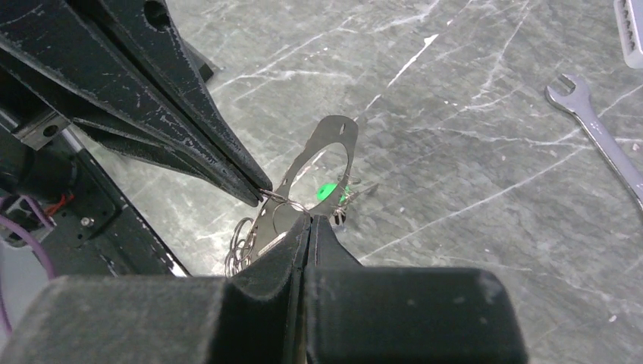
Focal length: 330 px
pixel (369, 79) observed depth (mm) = 422
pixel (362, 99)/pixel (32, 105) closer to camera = pixel (32, 105)
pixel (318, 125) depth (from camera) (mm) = 413
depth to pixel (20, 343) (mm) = 30
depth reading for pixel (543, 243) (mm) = 347
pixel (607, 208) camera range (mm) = 348
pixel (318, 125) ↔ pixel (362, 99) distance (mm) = 65
